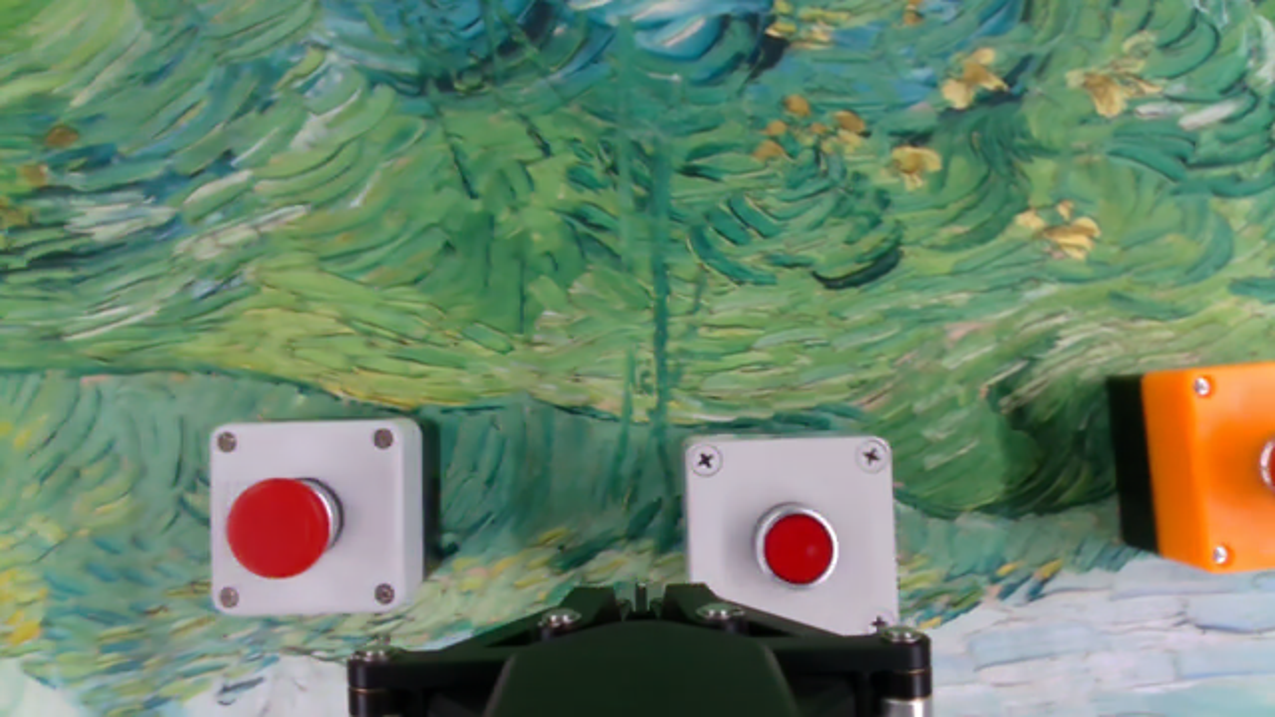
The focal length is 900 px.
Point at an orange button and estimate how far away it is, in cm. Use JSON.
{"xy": [1202, 469], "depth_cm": 34.3}
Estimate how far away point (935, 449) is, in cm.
40.8
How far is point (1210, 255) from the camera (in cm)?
41.0
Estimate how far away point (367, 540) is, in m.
0.34
